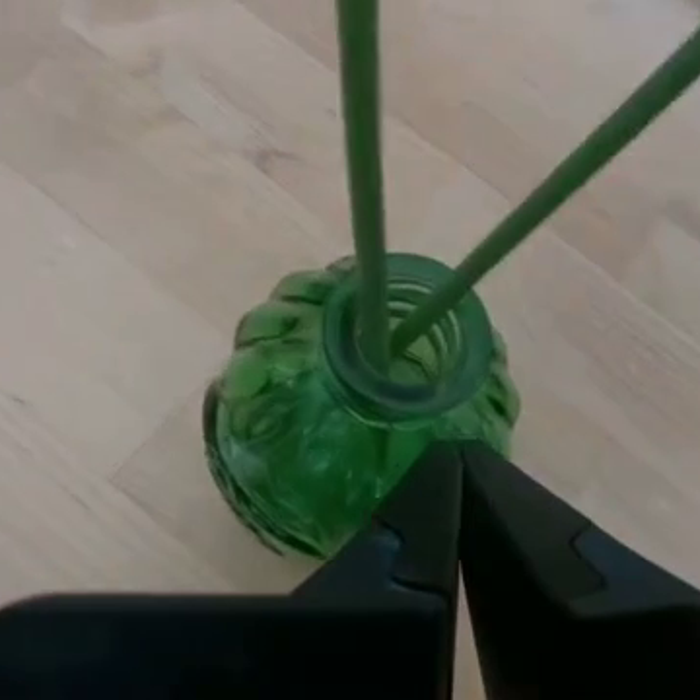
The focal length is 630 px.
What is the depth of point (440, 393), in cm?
11.9
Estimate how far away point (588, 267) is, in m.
0.208
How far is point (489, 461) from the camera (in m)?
0.094
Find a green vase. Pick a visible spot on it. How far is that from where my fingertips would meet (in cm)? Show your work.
Where the fingertips would meet: pixel (463, 460), depth ≈ 10.9 cm
Green vase: pixel (323, 426), depth ≈ 12.0 cm
Ahead = object depth − fingertip depth = 12.0 − 10.9 = 1.1 cm
Right of the fingertips ≈ -2.5 cm
Down from the fingertips ≈ -0.5 cm
Total distance = √(ahead² + right² + down²) = √(1.1² + (-2.5)² + (-0.5)²) = 2.8 cm
